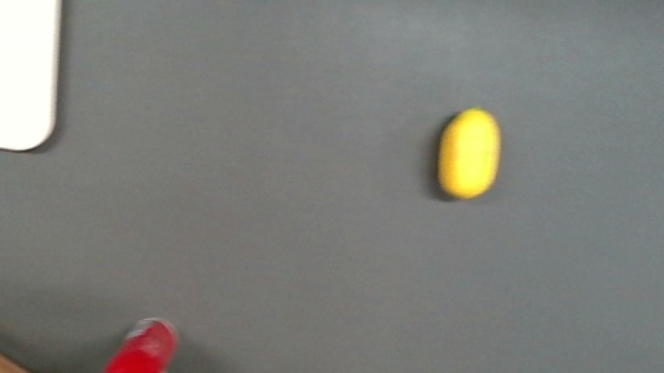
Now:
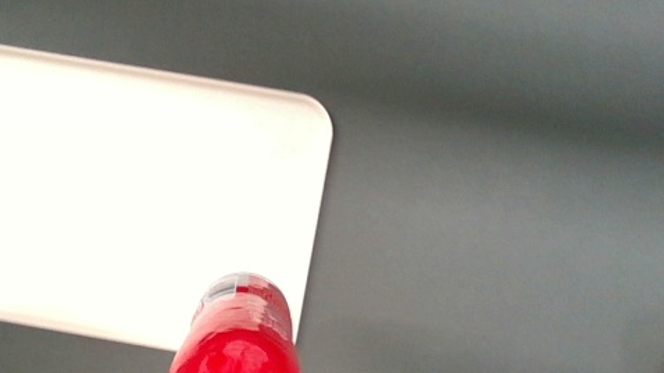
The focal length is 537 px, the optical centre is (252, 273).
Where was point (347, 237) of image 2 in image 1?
[97, 16]
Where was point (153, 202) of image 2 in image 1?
out of view
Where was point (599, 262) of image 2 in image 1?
[356, 35]
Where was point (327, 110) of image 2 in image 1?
out of view
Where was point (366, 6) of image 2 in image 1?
out of view
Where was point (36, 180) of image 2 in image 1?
out of view
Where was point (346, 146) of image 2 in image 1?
out of view
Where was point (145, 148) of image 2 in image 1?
out of view
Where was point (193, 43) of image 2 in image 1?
out of view
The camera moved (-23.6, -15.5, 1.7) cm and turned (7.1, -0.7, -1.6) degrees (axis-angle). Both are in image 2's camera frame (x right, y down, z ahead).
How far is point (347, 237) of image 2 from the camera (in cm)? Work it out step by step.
Same point in image 1: (97, 16)
Lens distortion: small
With the camera's turn undone = (97, 16) rotated by (-7.1, 0.7, 1.6) degrees = (117, 90)
Shift in x = 117 - 347 = -230 px
Pixels from centre = 117 - 252 = -135 px
Depth = (focal length · move right - pixels from centre · move ahead) / shift = (537 · (-23.6) - (-135) · 1.7) / (-230) = (-12673.2 - (-229.5)) / (-230) = -12443.7 / (-230) = 54.1 cm
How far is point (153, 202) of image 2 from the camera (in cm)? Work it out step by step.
Same point in image 1: out of view, so can't triangulate
Estimated depth ≈ 53.6 cm
